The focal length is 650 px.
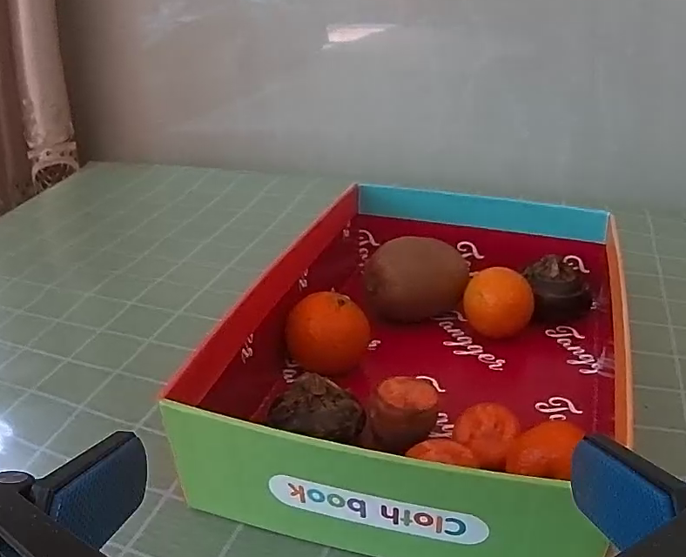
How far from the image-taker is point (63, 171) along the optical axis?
27.05 inches

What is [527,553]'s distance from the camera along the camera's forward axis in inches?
7.81

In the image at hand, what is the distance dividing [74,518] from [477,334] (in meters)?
0.29

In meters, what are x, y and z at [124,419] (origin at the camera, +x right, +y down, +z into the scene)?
(-0.107, 0.068, 0.300)

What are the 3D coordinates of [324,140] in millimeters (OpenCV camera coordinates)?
(-19, -136, 631)

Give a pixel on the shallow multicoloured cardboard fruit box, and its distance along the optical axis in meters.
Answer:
[388,508], 0.207 meters

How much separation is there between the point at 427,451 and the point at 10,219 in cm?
46.3

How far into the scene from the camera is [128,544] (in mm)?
231

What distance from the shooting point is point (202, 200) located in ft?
1.84

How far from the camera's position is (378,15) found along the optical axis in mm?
560

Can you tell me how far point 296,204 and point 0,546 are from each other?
0.48 metres

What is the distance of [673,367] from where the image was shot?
1.056 ft

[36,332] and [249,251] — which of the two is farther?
[249,251]

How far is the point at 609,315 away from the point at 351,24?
1.273ft

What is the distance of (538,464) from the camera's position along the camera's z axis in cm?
22.2

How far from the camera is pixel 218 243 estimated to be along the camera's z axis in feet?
1.57

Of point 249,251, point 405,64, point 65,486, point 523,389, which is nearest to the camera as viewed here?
point 65,486

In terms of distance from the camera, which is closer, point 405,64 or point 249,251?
point 249,251
